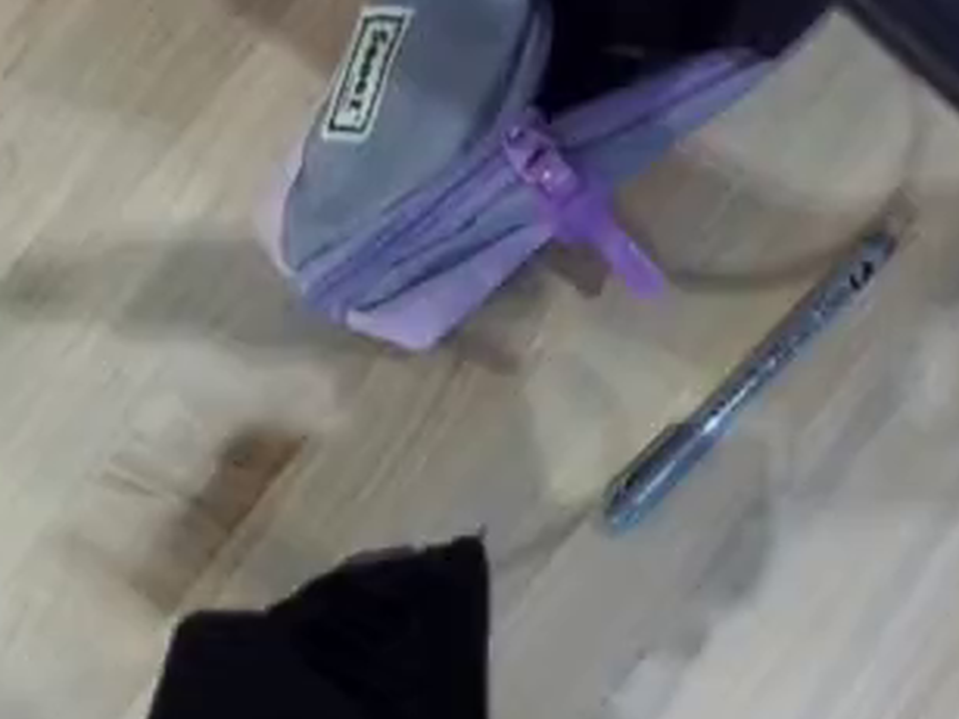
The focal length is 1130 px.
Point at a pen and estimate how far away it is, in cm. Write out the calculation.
Location: (755, 381)
Edge pixels: (607, 519), (893, 233)
Size in the image = sqrt((893 - 607)**2 + (519 - 233)**2) = 404 px
Physical size ~ 14.4 cm
Distance = focal length * physical size / size in the image = 1130 * 14.4 / 404 = 40.3 cm
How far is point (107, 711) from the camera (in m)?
0.373
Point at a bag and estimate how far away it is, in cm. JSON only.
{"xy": [425, 129], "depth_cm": 29.8}
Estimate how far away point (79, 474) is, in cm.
36.6
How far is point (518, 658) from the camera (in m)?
0.396
